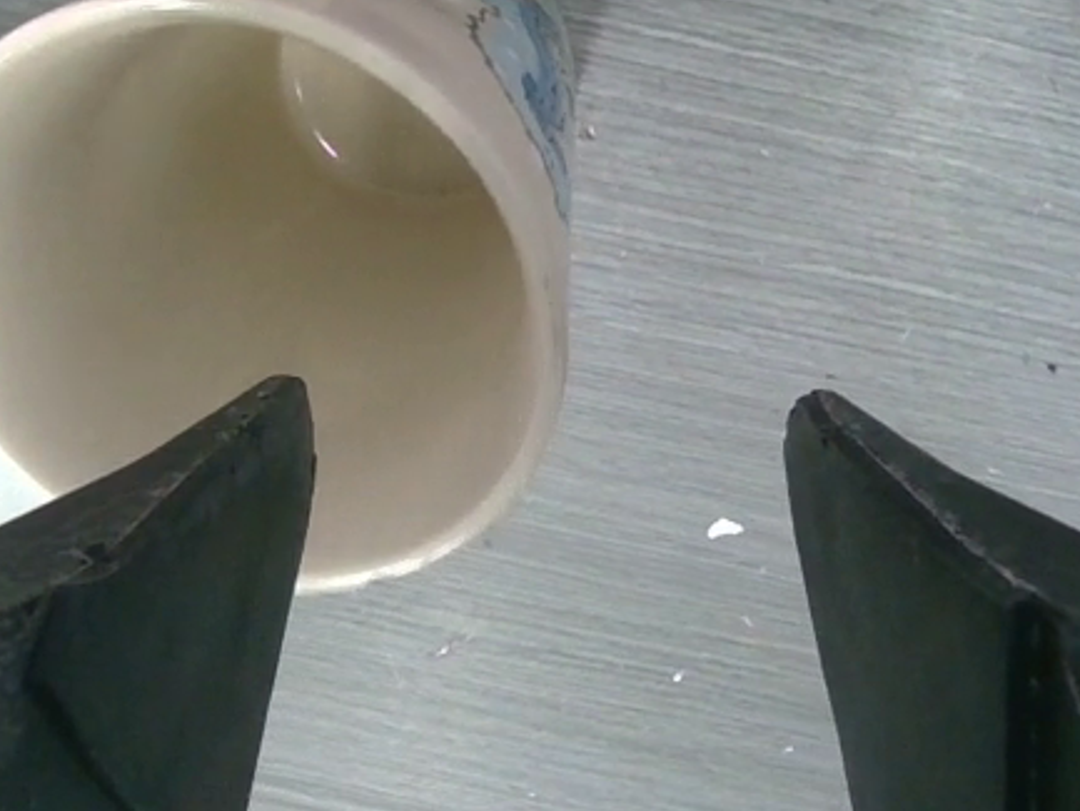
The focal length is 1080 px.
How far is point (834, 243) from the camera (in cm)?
28.5
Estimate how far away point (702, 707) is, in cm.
36.2
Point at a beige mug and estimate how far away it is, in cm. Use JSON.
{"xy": [240, 163], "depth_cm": 22.8}
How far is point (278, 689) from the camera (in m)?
0.372
